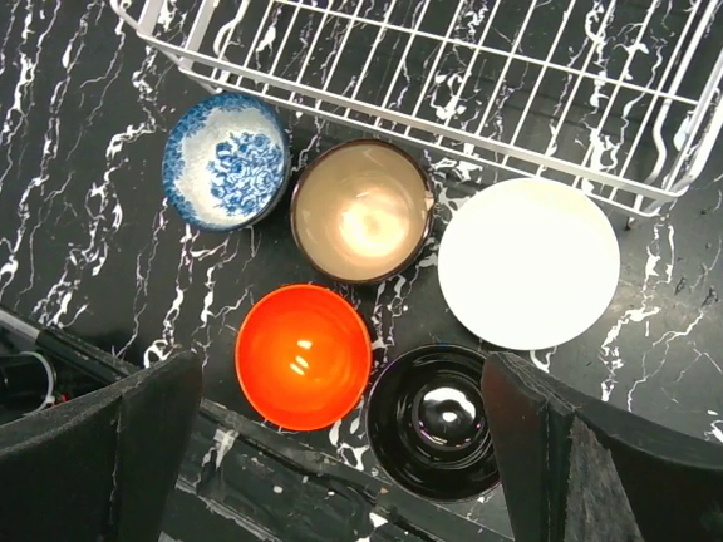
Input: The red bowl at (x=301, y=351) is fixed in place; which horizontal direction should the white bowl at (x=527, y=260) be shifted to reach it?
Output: left
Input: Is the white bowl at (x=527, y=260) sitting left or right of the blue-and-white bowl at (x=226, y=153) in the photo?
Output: right
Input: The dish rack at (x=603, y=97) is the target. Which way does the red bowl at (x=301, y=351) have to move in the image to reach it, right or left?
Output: right
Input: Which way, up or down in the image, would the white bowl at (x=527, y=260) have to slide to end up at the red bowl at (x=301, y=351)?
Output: down
